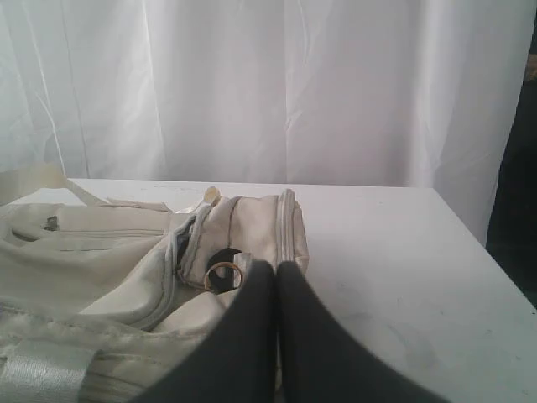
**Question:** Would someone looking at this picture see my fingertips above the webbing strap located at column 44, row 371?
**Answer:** Yes.

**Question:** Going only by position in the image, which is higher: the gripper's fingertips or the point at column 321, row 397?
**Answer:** In the image, the gripper's fingertips appear higher than the point at column 321, row 397.

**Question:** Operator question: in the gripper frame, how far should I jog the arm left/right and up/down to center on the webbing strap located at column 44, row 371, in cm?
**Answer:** Move the gripper 11.4 cm to the left and 9.0 cm down.

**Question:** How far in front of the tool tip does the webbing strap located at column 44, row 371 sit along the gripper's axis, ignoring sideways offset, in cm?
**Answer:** Around 6.6 cm forward.

